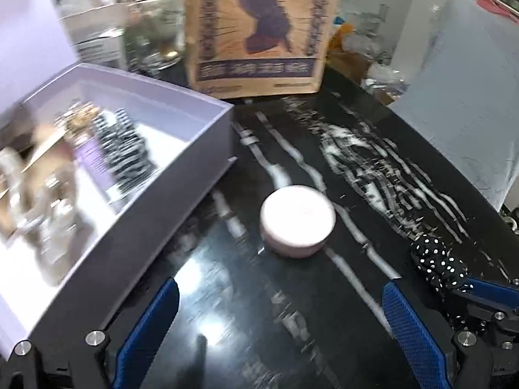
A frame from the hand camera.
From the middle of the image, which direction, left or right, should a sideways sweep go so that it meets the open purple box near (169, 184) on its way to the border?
left

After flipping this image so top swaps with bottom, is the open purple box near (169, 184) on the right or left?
left

